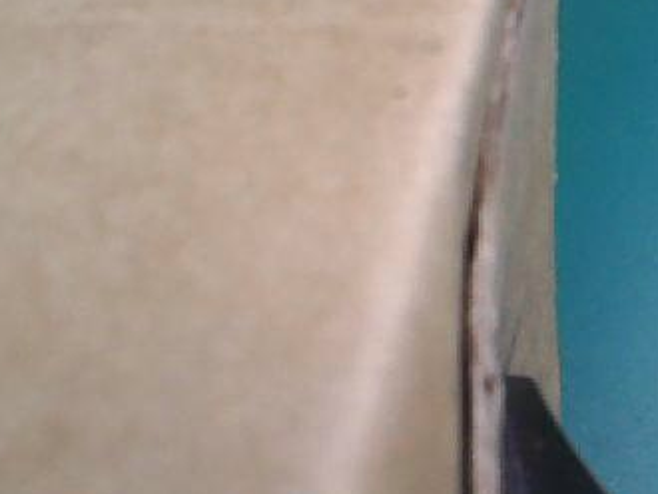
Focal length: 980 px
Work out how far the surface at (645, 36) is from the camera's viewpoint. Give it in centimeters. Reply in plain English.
The estimated depth of the surface at (645, 36) from the camera is 31.7 centimeters.
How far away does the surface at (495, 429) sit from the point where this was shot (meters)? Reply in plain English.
Measured from the camera, the surface at (495, 429) is 0.103 meters away.
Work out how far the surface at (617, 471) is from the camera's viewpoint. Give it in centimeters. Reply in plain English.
Along the camera's viewing axis, the surface at (617, 471) is 24.0 centimeters out.
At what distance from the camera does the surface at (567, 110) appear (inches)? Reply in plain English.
Measured from the camera, the surface at (567, 110) is 12.1 inches away.
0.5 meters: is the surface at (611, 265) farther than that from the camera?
no
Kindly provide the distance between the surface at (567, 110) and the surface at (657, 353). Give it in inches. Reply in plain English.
The straight-line distance between the surface at (567, 110) and the surface at (657, 353) is 3.5 inches.
